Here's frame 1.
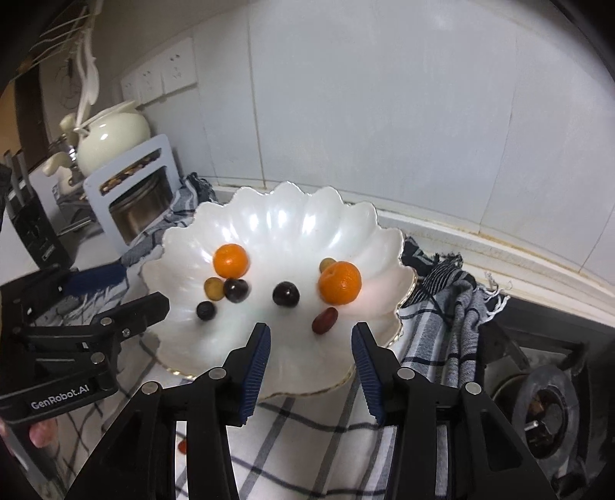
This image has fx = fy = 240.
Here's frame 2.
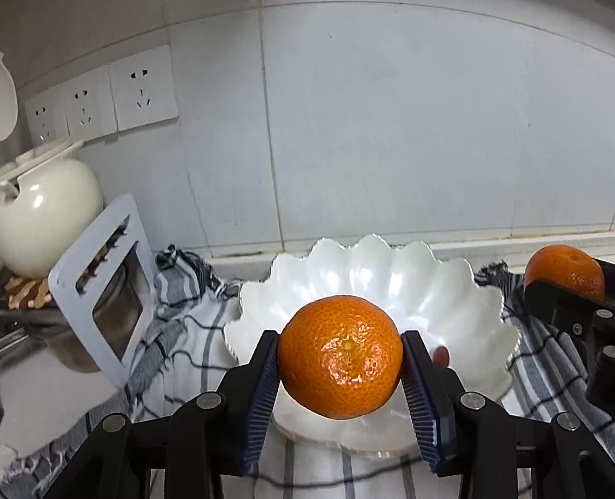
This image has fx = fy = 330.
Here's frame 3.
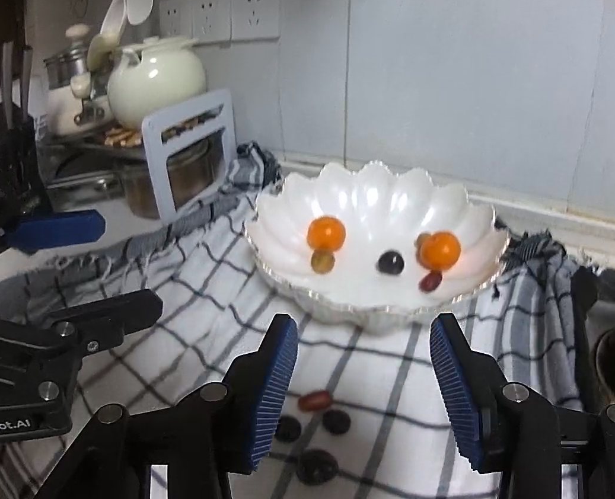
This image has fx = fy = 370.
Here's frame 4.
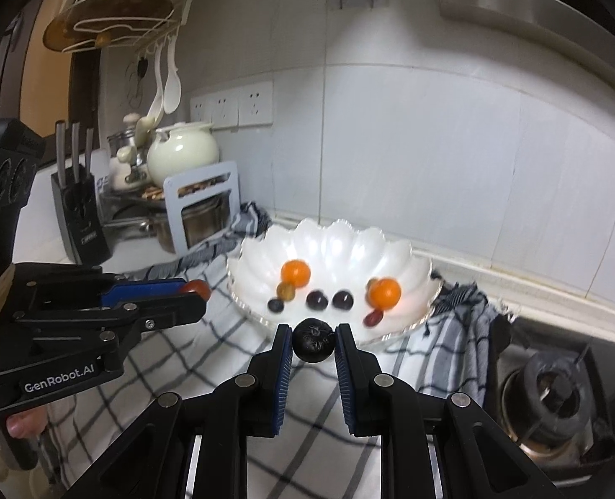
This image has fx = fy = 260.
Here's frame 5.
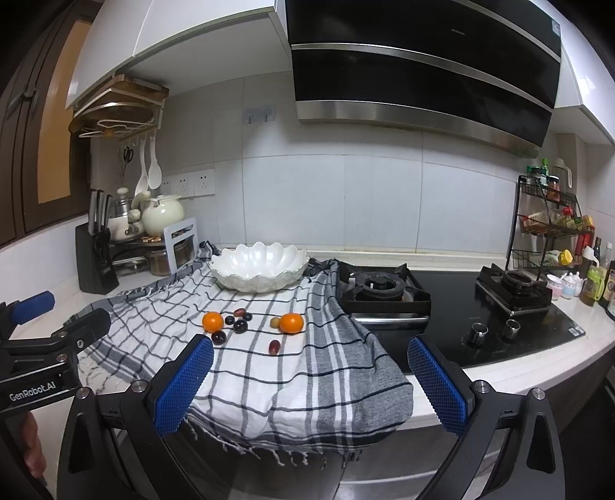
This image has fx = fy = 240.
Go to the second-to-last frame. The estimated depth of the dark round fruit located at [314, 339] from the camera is 11.4 cm.
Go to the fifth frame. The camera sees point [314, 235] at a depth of 78.4 cm.
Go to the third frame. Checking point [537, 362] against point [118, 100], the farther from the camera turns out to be point [118, 100].
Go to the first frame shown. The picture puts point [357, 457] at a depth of 14.5 cm.
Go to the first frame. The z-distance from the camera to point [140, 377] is 19.1 cm.
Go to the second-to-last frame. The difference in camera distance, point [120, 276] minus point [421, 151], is -23.5 cm.
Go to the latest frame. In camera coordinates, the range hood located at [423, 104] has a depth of 48.6 cm.
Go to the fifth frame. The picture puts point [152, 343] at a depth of 37.6 cm.
